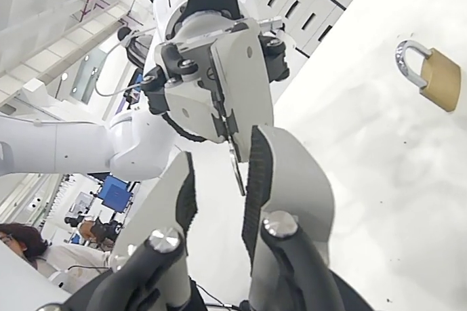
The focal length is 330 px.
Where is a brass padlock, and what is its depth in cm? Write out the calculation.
Position in the image: (433, 73)
Opposite edges: (395, 48), (460, 94)
Size in pixels = √((460 - 395)² + (94 - 48)²) = 80 px
Actual size ≈ 6.3 cm
Distance from the camera = focal length · actual size / size in pixels = 330 · 6.3 / 80 = 26.0 cm
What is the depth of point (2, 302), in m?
0.314
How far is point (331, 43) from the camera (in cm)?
53.9
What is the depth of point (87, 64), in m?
6.302
